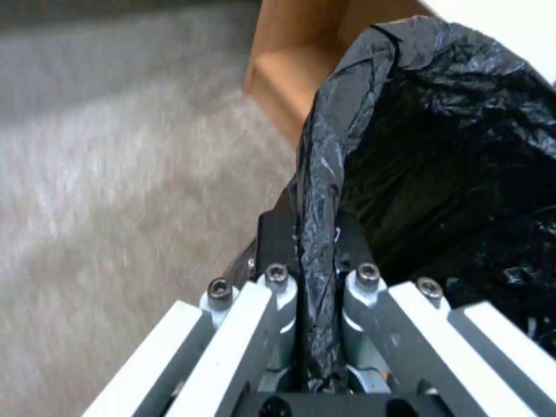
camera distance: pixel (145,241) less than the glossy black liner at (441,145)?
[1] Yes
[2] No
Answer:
[2]
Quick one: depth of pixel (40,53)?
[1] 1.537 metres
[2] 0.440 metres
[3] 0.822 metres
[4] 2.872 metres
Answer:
[2]
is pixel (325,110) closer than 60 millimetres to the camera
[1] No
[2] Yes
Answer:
[1]
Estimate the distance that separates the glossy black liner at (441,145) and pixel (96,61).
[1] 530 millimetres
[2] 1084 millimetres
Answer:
[1]
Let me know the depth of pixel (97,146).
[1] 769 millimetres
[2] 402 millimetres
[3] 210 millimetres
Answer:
[2]
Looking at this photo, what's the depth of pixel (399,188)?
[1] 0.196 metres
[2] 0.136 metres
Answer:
[1]
